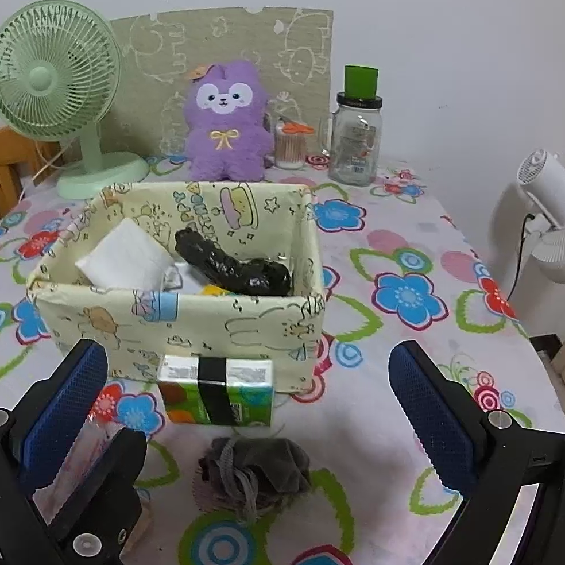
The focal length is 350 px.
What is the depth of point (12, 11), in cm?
49.5
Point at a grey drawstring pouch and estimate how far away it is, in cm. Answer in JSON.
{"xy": [256, 471], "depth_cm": 15.8}
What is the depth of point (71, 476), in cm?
17.5
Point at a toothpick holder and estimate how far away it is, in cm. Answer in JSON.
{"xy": [290, 141], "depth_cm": 56.7}
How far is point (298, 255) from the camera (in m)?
0.273
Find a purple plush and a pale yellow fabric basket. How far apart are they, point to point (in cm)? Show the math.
Purple plush: at (227, 121), depth ≈ 52.2 cm
Pale yellow fabric basket: at (193, 316), depth ≈ 19.7 cm
Gap across the image ≈ 23.0 cm
Depth gap = 52.2 - 19.7 = 32.5 cm
Distance = √(gap across the image² + depth gap²) = √(23.0² + 32.5²) = 39.8 cm
